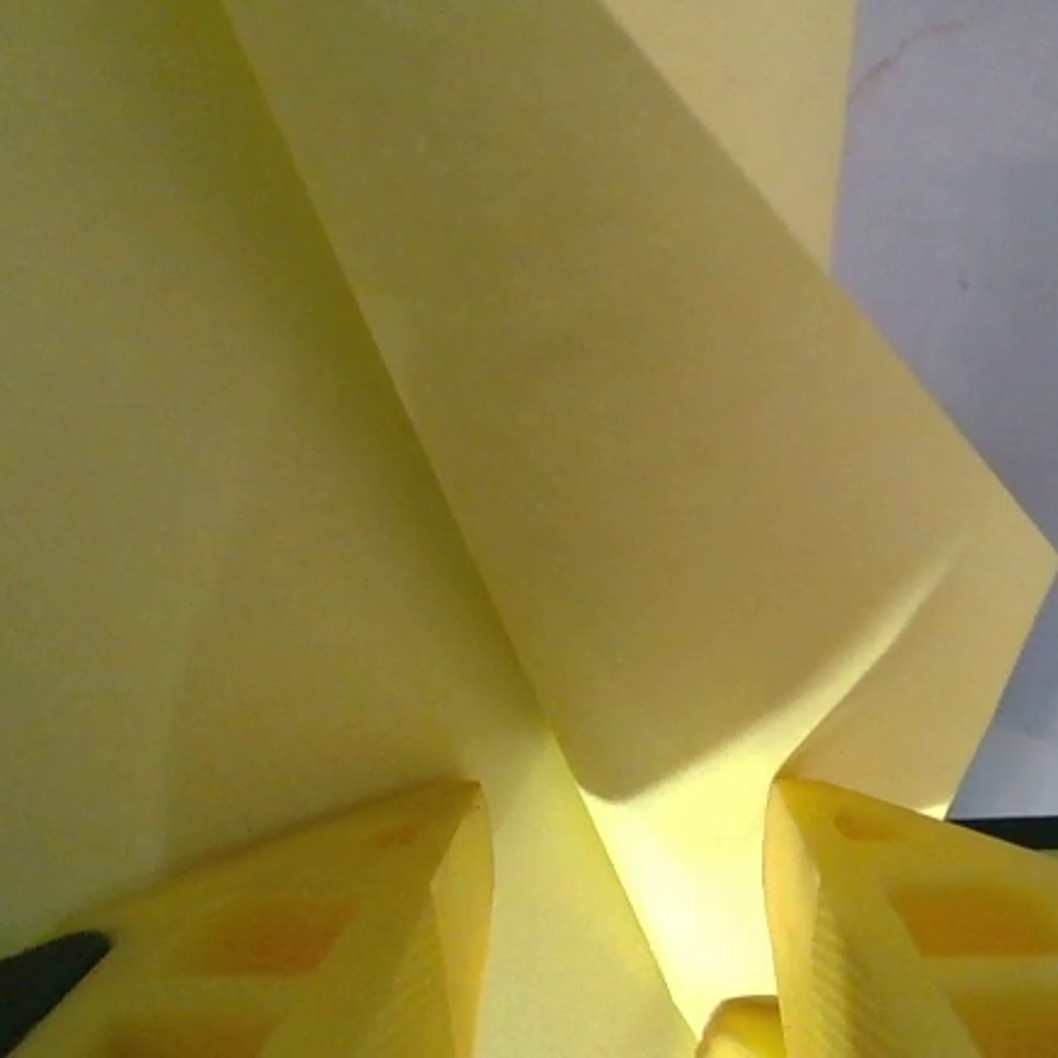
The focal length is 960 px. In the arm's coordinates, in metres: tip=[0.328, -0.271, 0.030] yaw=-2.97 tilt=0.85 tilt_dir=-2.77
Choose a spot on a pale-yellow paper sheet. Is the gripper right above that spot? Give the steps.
Pale-yellow paper sheet: at (209, 559)
Where the gripper would land: (551, 788)
Offset right in the picture ≈ -0.031 m
Offset up in the picture ≈ 0.035 m
Picture right, in the arm's axes = (cos(yaw), sin(yaw)) = (cos(-2.97), sin(-2.97)) = (-0.985, -0.171)
Picture up, in the arm's axes = (-sin(yaw), cos(yaw)) = (0.171, -0.985)
Move = offset right × picture right + offset up × picture up = -0.031 × (-0.985, -0.171) + 0.035 × (0.171, -0.985) = (0.037, -0.029) m
Goal = tip + move = (0.328, -0.271) + (0.037, -0.029) = (0.365, -0.300) m
Length of the move = √(0.037² + (-0.029)²) = 0.047 m
Lined up (within 0.02 m)? 0.047 ≥ 0.02, so no
